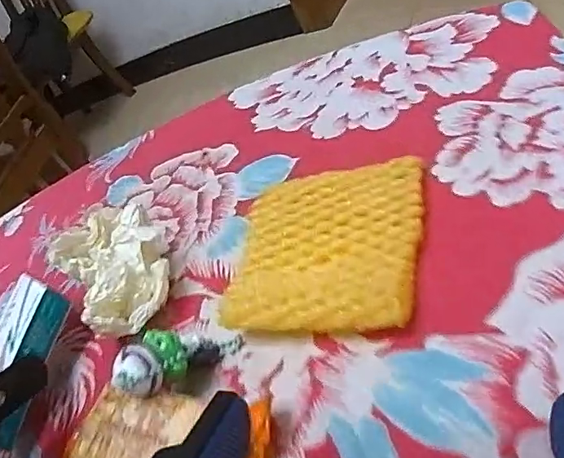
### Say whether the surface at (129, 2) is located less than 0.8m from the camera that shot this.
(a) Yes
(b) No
b

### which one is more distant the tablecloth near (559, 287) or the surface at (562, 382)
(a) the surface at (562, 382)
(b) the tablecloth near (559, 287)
b

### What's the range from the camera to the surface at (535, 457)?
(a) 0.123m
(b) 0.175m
a

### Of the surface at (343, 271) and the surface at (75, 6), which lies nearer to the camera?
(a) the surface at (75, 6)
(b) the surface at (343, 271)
b

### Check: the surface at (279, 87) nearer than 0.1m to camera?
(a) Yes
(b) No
b

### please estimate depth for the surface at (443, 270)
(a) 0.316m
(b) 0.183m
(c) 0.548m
b

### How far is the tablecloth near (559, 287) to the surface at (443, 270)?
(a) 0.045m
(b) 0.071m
a

